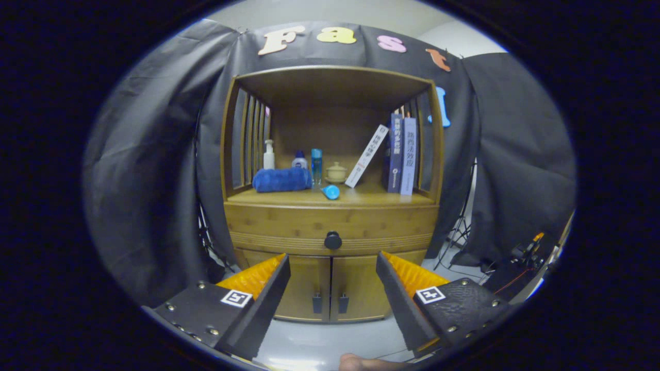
1. How far off is the blue tube at pixel x=330, y=191 from whoever took this picture? A rough figure will do.
37 cm
2. How far off is the cabinet at pixel x=330, y=278 from whoever took this picture? A rough figure will do.
39 cm
3. How far off is the countertop at pixel x=361, y=198 from whoever took this picture? A rough figure will do.
41 cm
